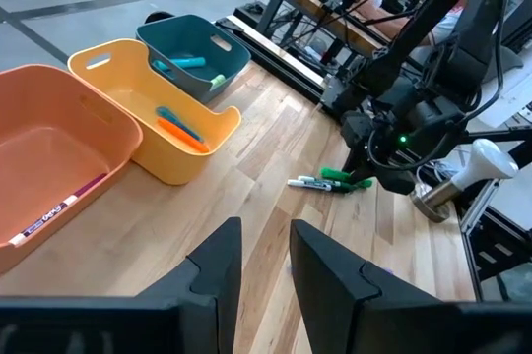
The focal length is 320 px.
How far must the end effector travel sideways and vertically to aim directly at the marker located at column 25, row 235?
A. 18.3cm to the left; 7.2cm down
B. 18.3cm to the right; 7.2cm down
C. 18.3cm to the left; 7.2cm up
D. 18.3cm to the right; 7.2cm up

A

